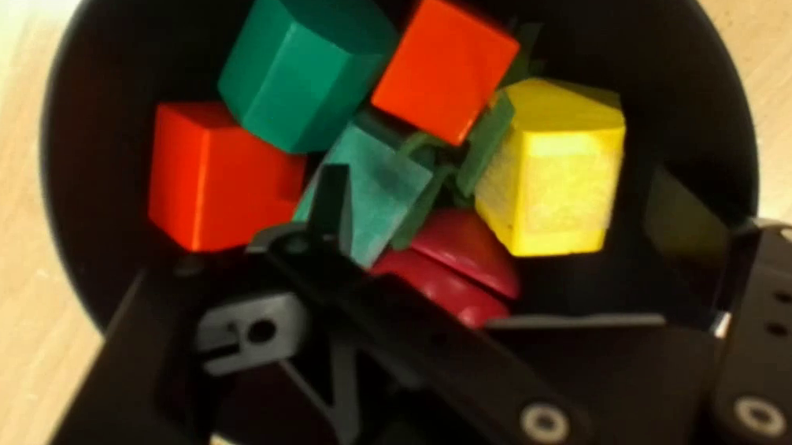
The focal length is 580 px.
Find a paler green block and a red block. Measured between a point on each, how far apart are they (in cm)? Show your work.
Paler green block: pixel (381, 194), depth ~ 16.3 cm
Red block: pixel (222, 185), depth ~ 15.9 cm
Gap in the image plane ~ 4.4 cm
Depth gap = 16.3 - 15.9 = 0.4 cm
Total distance = sqrt(gap in the image plane**2 + depth gap**2) = sqrt(4.4**2 + 0.4**2) = 4.4 cm
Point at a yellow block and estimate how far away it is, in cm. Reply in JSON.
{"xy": [556, 185], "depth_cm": 15.2}
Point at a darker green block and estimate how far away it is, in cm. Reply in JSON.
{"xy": [302, 58], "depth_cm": 14.5}
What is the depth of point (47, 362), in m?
0.277
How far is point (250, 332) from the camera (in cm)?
11.2
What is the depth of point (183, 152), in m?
0.158
